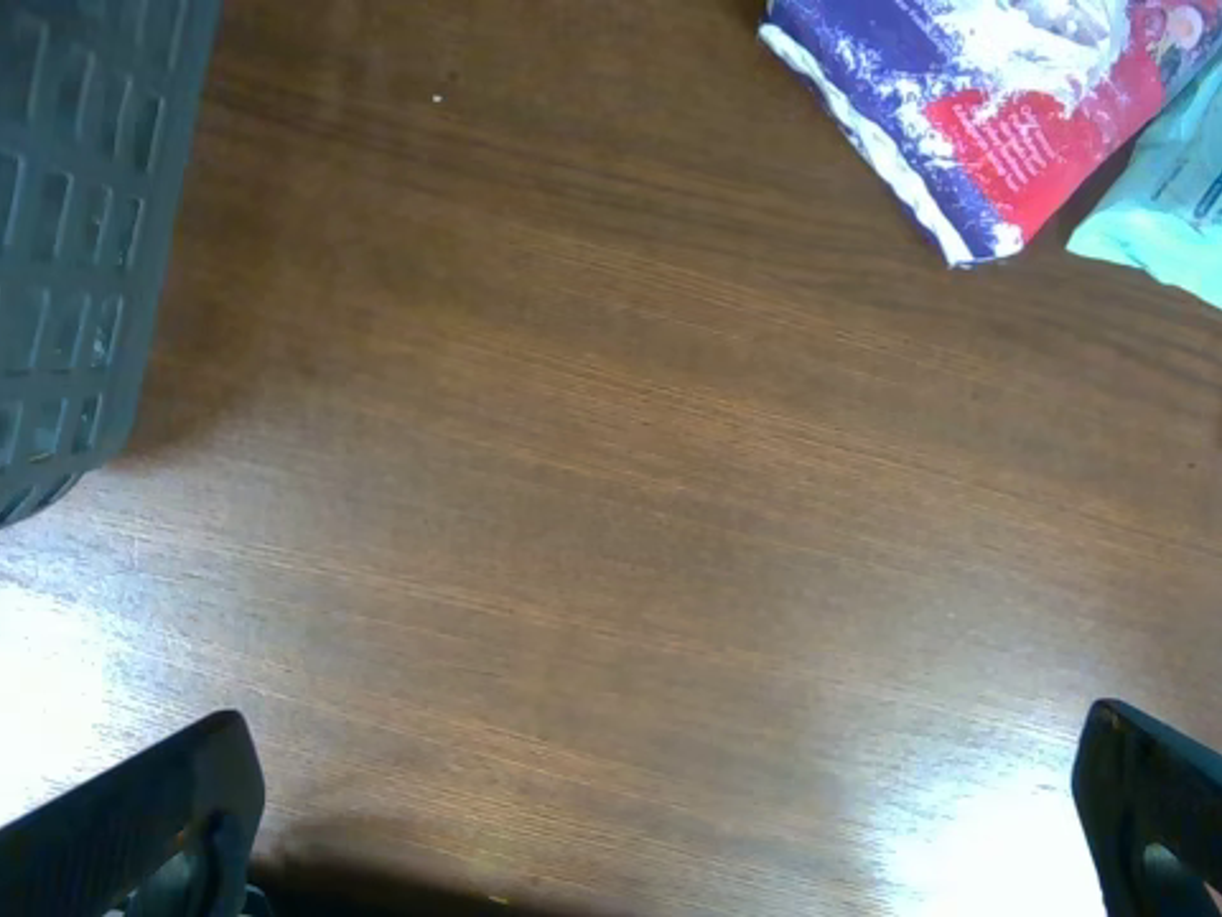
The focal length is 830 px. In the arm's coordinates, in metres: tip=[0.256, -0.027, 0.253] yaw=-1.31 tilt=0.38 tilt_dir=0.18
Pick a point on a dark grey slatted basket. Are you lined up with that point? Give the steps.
Dark grey slatted basket: pixel (24, 92)
Going straight down, the gripper lands at: (652, 488)
Offset right in the image ≈ -0.177 m
Offset up in the image ≈ 0.123 m
Image right, in the arm's axes = (cos(yaw), sin(yaw)) = (cos(-1.31), sin(-1.31)) = (0.258, -0.966)
Image up, in the arm's axes = (-sin(yaw), cos(yaw)) = (0.966, 0.258)
Move = offset right · image right + offset up · image up = -0.177 · (0.258, -0.966) + 0.123 · (0.966, 0.258) = (0.073, 0.203) m
Target = tip + move = (0.256, -0.027) + (0.073, 0.203) = (0.329, 0.176) m
Length of the move = √(0.073² + 0.203²) = 0.216 m
Lined up (within 0.02 m)? 0.216 ≥ 0.02, so no
